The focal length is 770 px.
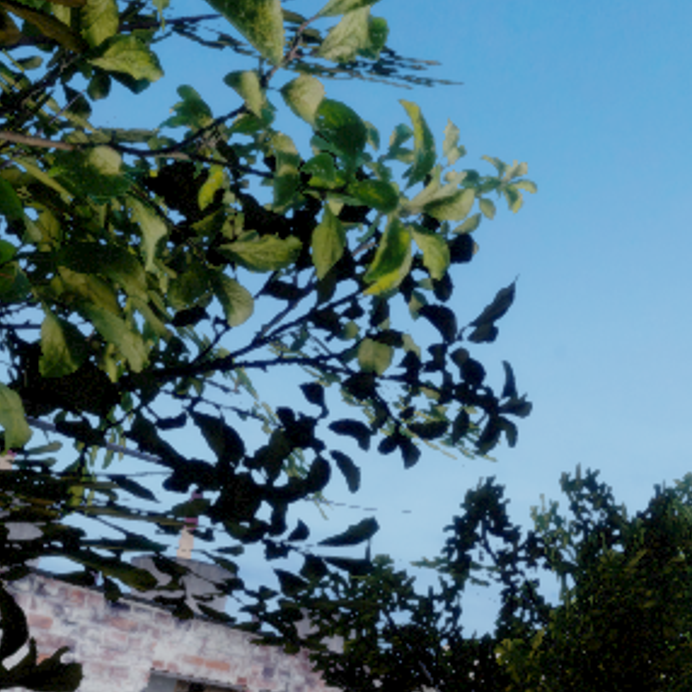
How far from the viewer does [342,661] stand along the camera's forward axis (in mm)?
9955

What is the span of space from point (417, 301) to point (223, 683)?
895 centimetres

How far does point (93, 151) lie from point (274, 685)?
10842mm

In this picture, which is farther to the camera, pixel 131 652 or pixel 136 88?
pixel 131 652

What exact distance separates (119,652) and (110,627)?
322 mm

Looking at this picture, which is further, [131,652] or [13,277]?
[131,652]

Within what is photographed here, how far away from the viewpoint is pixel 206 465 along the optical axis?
227 centimetres

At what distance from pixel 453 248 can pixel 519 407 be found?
0.66m

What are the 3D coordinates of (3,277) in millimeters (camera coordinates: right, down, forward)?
(-660, -110, 1763)

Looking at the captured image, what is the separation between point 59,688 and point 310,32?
5.42 ft

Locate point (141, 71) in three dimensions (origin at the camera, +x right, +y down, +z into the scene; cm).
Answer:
(-33, -46, 157)

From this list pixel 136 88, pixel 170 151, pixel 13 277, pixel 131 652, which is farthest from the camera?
pixel 131 652

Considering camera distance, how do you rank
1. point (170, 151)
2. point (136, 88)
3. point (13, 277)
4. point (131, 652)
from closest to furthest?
point (170, 151) → point (13, 277) → point (136, 88) → point (131, 652)

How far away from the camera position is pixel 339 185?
1.67 m

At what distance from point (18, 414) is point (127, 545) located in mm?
395

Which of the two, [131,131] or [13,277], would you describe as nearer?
[13,277]

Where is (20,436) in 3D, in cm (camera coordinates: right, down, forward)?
(-73, 24, 197)

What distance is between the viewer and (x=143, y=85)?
161 inches

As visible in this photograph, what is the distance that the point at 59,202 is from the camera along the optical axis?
256cm

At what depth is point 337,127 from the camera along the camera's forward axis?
162cm

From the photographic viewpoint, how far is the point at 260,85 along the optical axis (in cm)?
158

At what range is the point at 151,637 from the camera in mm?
9616

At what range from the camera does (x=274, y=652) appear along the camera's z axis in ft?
36.7
